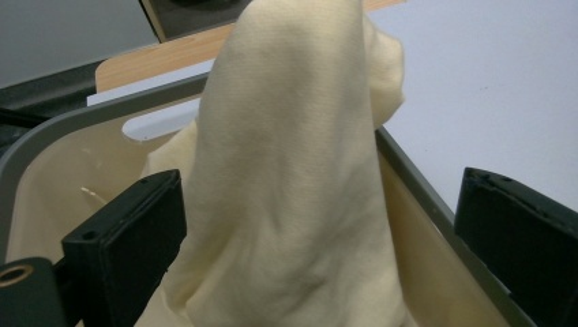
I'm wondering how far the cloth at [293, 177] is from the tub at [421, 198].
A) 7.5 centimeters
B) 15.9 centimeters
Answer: A)
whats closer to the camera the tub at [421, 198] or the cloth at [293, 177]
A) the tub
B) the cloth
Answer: B)
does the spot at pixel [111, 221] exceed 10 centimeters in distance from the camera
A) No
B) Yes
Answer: A)
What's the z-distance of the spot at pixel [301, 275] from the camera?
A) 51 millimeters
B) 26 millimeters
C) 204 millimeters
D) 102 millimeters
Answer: D)
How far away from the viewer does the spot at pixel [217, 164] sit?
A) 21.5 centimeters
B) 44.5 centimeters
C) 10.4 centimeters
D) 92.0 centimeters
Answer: C)
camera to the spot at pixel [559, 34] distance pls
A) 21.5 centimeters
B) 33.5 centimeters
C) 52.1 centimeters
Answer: B)
